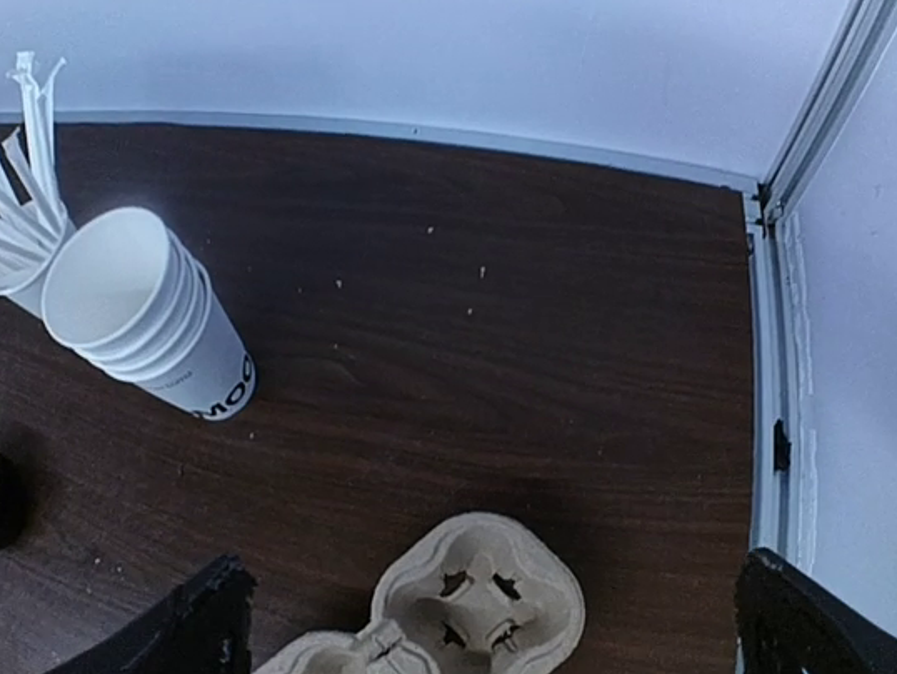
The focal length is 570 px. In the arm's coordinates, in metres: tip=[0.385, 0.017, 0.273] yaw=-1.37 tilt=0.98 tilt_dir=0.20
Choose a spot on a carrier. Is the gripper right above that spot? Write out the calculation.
Carrier: pixel (479, 606)
Where the gripper would land: (499, 609)
Offset right in the picture ≈ -0.012 m
Offset up in the picture ≈ 0.001 m
Picture right, in the arm's axes = (cos(yaw), sin(yaw)) = (cos(-1.37), sin(-1.37)) = (0.199, -0.980)
Picture up, in the arm's axes = (-sin(yaw), cos(yaw)) = (0.980, 0.199)
Move = offset right * picture right + offset up * picture up = -0.012 * (0.199, -0.980) + 0.001 * (0.980, 0.199) = (-0.001, 0.012) m
New position = tip + move = (0.385, 0.017) + (-0.001, 0.012) = (0.384, 0.029) m
Distance to move = sqrt((-0.001)^2 + 0.012^2) = 0.012 m
Lined up (within 0.02 m)? 0.012 < 0.02, so yes
